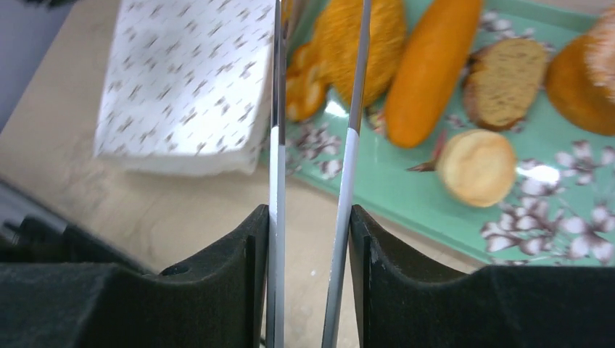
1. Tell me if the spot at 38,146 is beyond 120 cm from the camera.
nope
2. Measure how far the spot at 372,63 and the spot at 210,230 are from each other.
approximately 29.2 cm
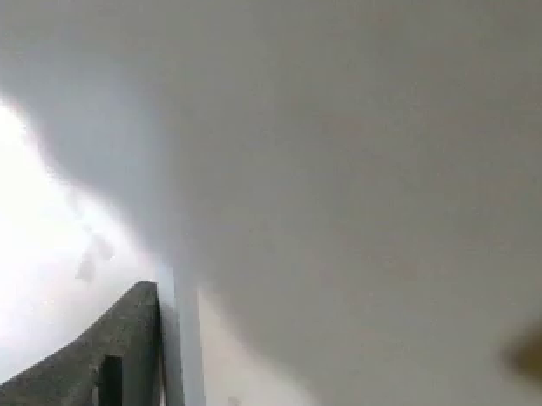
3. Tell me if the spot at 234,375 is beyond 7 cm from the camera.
yep
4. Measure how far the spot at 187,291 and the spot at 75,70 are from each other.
approximately 5.2 cm
